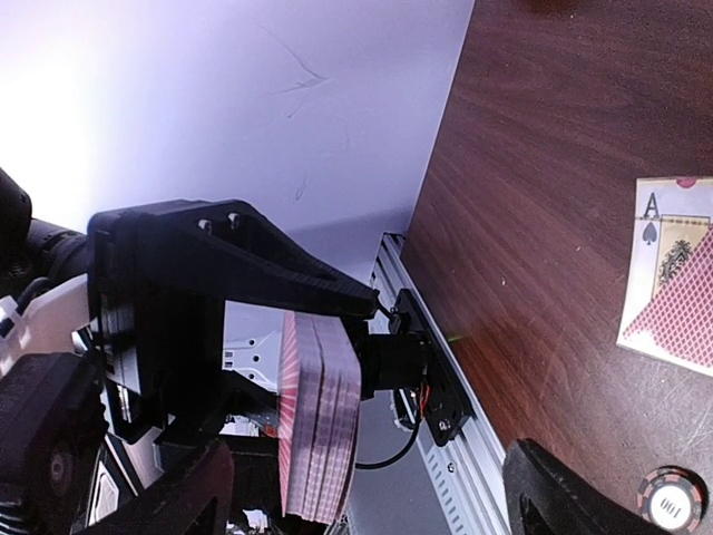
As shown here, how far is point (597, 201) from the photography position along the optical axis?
212mm

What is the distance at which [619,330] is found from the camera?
0.171 m

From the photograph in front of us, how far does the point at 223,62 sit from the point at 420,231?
1.057 feet

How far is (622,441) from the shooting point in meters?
0.173

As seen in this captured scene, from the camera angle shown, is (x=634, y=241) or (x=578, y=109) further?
(x=578, y=109)

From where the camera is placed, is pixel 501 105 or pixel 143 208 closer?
pixel 143 208

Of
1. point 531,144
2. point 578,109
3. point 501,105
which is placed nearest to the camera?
point 578,109

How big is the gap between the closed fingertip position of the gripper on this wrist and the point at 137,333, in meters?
0.087

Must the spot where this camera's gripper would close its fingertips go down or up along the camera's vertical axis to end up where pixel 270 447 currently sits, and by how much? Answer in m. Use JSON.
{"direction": "down", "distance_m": 0.019}

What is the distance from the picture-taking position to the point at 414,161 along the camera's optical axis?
1.694 feet

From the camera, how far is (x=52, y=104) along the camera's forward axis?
13.89 inches

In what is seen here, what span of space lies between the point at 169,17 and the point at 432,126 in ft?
1.219

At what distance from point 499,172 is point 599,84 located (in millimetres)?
127

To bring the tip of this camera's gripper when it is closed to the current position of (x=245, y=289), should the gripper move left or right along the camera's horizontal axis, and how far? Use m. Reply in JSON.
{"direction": "left", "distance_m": 0.038}

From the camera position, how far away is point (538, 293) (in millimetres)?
264

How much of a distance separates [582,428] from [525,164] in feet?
0.679

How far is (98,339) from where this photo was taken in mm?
118

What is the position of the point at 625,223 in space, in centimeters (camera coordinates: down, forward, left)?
(-2.5, 19.0, -16.0)

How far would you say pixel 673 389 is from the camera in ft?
0.482

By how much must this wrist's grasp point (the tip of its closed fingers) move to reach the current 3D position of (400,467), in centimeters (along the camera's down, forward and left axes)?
(21.2, 35.5, -4.9)

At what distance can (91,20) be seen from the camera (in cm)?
31.1

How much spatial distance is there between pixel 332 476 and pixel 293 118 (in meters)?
0.439

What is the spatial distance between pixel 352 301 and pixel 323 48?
39.8 centimetres

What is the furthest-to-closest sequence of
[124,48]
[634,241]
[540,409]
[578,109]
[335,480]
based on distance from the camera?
[124,48] → [540,409] → [578,109] → [634,241] → [335,480]

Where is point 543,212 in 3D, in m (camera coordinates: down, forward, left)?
(-0.040, 0.263, -0.138)

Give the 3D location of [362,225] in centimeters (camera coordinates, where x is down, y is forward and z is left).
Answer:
(-5.8, 56.3, -0.1)

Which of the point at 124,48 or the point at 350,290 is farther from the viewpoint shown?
the point at 124,48
